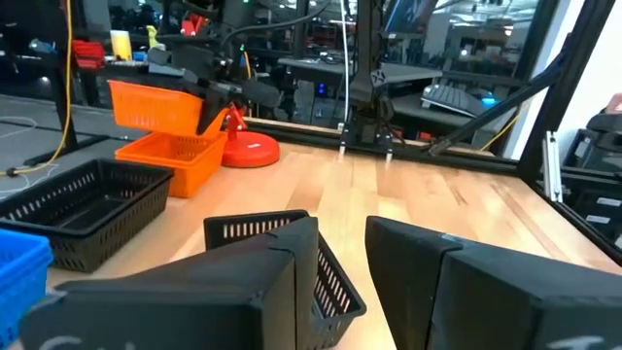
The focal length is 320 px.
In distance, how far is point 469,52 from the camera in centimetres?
327.4

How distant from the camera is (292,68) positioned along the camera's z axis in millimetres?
1179

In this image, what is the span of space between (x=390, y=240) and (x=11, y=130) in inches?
138.49

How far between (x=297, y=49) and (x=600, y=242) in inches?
41.87

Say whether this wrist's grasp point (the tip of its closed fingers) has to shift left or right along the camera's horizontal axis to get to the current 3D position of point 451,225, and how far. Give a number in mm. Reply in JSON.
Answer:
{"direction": "right", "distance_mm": 204}

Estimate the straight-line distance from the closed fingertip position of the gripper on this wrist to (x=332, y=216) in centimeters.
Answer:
36.6

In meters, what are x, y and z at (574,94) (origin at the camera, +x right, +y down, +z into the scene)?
(0.528, -0.169, 0.629)

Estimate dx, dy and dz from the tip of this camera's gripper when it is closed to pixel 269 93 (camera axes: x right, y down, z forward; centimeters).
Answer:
(-7.1, -13.6, 32.8)

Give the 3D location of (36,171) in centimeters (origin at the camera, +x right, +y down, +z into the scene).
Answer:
(-174.8, -4.1, 196.2)

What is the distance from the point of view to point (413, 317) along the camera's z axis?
7.1cm

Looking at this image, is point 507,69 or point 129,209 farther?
point 507,69

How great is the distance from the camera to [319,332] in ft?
0.80

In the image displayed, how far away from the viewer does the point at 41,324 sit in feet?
0.12

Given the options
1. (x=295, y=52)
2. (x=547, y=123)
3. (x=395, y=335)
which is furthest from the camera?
(x=295, y=52)

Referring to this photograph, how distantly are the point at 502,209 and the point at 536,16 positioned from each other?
3459 mm

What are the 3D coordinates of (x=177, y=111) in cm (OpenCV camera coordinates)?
(-19.4, -9.5, 44.6)

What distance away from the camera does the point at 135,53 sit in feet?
6.30

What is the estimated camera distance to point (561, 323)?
36 millimetres

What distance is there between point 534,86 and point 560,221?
0.28 metres

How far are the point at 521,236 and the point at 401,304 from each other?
50.0cm

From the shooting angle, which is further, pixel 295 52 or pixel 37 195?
pixel 295 52

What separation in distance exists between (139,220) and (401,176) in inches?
18.72

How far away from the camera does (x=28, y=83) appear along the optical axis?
3.14 meters

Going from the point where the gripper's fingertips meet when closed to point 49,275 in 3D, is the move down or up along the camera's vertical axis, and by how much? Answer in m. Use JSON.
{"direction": "down", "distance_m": 0.076}

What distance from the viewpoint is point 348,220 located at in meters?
0.47

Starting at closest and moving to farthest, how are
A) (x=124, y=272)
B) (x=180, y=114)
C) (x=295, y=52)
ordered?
(x=124, y=272) < (x=180, y=114) < (x=295, y=52)
